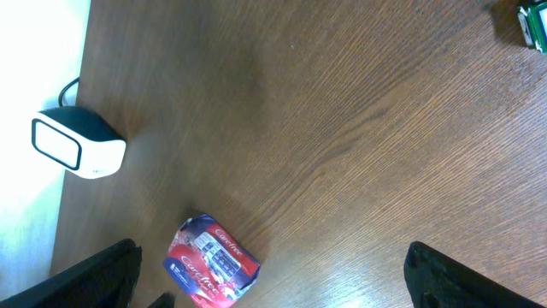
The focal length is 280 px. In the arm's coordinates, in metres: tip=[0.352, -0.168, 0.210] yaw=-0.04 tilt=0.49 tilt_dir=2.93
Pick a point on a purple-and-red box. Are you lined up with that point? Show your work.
Purple-and-red box: at (211, 266)
Spot straight below the gripper: (374, 122)
Offset right in the picture ≈ -0.179 m
Offset up in the picture ≈ -0.212 m
Picture right, in the arm's axes = (cos(yaw), sin(yaw)) = (cos(-0.04), sin(-0.04)) = (0.999, -0.040)
Picture up, in the arm's axes = (-sin(yaw), cos(yaw)) = (0.040, 0.999)
Move = offset right × picture right + offset up × picture up = -0.179 × (0.999, -0.040) + (-0.212) × (0.040, 0.999) = (-0.187, -0.205) m
Target = tip + move = (0.352, -0.168) + (-0.187, -0.205) = (0.165, -0.373) m
Distance to move = √((-0.187)² + (-0.205)²) = 0.277 m
Lined up (within 0.02 m)? 0.277 ≥ 0.02, so no
